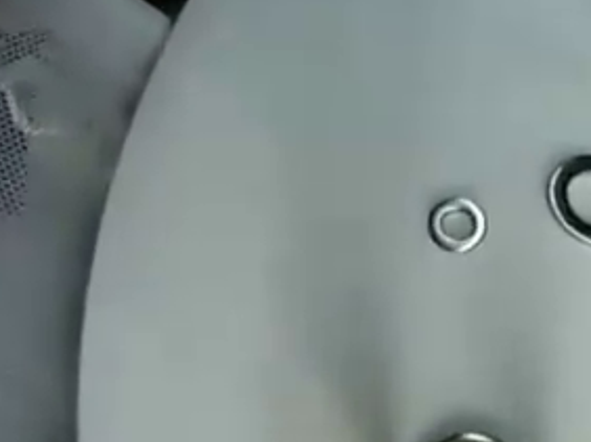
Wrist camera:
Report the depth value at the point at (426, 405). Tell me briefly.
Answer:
Measured from the camera, the point at (426, 405) is 116 mm away.
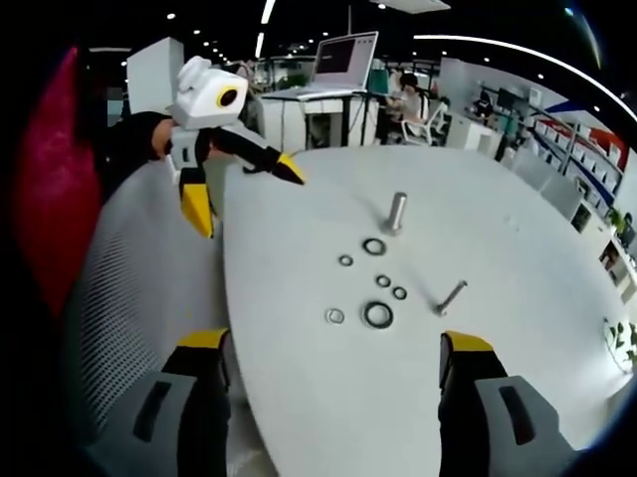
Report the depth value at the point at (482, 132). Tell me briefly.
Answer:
Measured from the camera, the point at (482, 132) is 2101 mm away.
